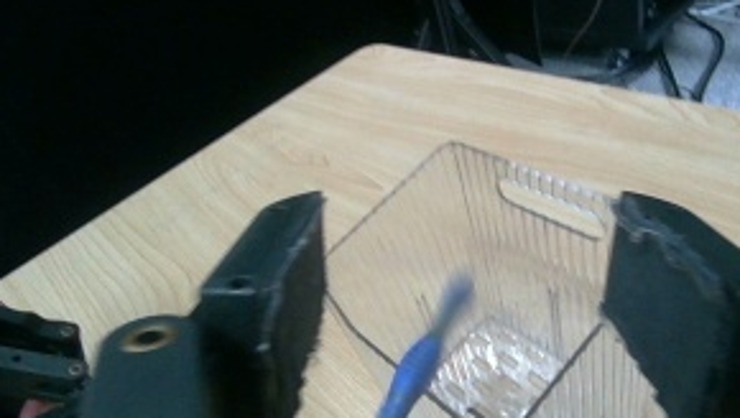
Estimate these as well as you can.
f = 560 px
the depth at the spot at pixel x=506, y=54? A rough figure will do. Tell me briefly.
Around 173 cm.
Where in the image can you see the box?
x=542, y=205
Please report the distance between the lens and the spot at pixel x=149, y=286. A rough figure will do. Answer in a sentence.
The camera is 44 cm from the spot at pixel x=149, y=286.
